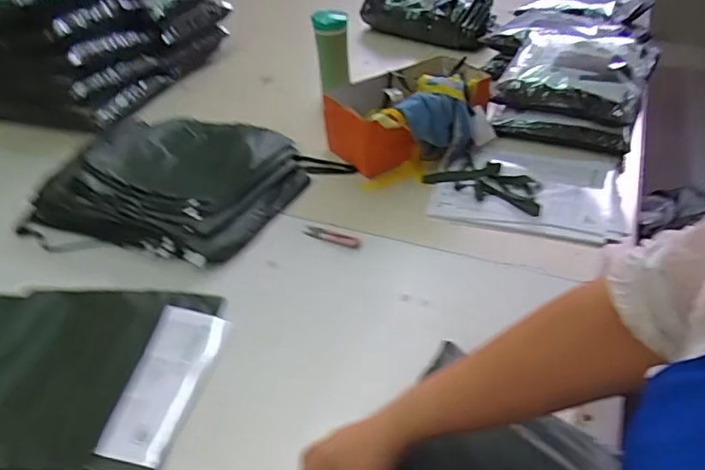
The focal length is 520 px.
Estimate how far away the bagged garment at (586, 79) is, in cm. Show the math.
Opposite edges: (510, 61), (646, 85)
True span ≈ 29.8 cm
Span in pixels = √((646 - 510)² + (85 - 61)²) = 138 px
Depth = focal length · true span / span in pixels = 520 · 29.8 / 138 = 112.3 cm
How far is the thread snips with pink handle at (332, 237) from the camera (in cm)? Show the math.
Opposite edges: (305, 229), (361, 245)
True span ≈ 9.3 cm
Span in pixels = √((361 - 305)² + (245 - 229)²) = 58 px
Depth = focal length · true span / span in pixels = 520 · 9.3 / 58 = 83.4 cm
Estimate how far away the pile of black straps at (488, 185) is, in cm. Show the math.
Opposite edges: (422, 177), (540, 209)
True span ≈ 22.3 cm
Span in pixels = √((540 - 422)² + (209 - 177)²) = 122 px
Depth = focal length · true span / span in pixels = 520 · 22.3 / 122 = 95.0 cm
